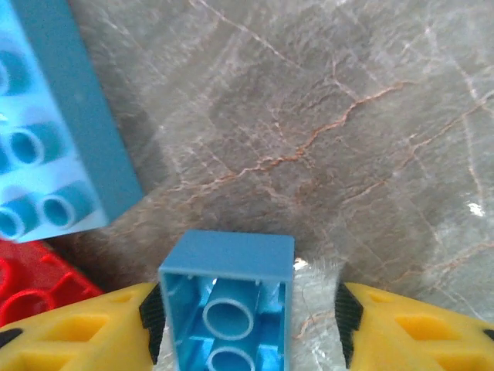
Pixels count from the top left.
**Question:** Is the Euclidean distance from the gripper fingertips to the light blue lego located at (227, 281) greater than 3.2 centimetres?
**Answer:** no

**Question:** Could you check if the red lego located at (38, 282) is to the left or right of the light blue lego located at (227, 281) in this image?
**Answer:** left

